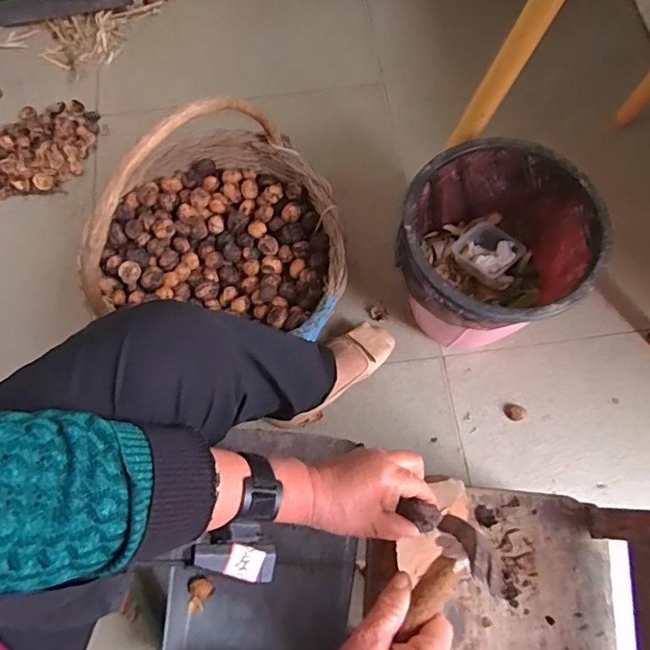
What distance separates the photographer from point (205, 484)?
372 mm

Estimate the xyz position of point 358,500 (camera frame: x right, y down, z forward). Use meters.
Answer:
(0.029, 0.153, 0.449)

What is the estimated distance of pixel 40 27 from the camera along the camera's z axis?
1.187 meters

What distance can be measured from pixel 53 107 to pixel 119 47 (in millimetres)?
219

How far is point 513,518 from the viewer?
22.67 inches

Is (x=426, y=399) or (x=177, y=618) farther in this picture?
(x=426, y=399)

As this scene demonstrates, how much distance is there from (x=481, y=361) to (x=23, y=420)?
2.410ft

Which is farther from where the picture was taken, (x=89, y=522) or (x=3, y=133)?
(x=3, y=133)

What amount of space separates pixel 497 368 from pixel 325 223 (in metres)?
0.383

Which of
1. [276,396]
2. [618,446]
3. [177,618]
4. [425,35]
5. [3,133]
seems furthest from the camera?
[425,35]

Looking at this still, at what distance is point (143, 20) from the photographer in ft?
3.956

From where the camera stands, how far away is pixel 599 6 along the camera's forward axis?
1.045 meters

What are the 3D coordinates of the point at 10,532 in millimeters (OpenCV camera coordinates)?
(-167, 110, 273)

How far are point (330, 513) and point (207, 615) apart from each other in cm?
46.1

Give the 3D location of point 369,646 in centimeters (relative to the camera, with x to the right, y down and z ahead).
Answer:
(3.2, 23.2, 37.3)

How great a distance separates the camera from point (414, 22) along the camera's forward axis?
3.988ft

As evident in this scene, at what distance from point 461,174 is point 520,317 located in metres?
0.257

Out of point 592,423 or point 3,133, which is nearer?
point 592,423

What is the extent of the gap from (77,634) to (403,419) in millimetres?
578

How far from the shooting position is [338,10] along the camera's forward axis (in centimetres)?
125.2

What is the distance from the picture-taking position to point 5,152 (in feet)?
3.413

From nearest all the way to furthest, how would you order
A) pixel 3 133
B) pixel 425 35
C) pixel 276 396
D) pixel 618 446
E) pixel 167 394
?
pixel 167 394
pixel 276 396
pixel 618 446
pixel 3 133
pixel 425 35

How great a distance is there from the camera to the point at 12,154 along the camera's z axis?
3.402ft
